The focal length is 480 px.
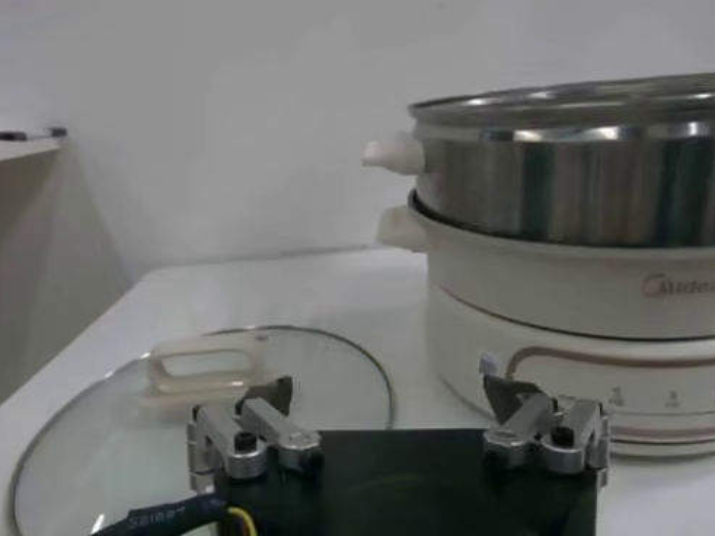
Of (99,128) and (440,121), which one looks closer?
(440,121)

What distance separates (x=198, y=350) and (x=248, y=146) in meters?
0.42

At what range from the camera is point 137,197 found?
2.376 feet

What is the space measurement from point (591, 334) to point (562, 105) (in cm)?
12.9

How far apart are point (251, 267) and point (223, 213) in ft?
0.31

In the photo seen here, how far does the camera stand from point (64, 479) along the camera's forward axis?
334 mm

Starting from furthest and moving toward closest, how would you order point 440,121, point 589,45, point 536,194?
point 589,45 > point 440,121 > point 536,194

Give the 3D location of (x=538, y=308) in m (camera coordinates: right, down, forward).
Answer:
(0.109, 0.024, 0.287)

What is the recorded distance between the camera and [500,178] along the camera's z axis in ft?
0.91

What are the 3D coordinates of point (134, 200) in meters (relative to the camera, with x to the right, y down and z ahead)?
(-0.336, -0.102, 0.726)

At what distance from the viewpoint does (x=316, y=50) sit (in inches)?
25.57

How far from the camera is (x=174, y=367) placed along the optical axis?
39.1 centimetres

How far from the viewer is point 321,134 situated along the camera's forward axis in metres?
0.69

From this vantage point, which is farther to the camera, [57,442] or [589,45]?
[589,45]

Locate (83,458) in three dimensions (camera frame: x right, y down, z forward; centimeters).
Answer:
(-20.3, 14.1, 35.4)

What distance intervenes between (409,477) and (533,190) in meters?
0.18

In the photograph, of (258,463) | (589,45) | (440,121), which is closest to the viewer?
(258,463)

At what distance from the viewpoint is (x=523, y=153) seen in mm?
260

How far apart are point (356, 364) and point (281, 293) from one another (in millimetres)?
209

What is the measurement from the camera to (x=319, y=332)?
49.9 cm

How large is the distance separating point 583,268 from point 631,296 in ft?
0.10

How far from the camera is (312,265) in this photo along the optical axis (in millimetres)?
695

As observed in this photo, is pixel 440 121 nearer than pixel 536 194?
No
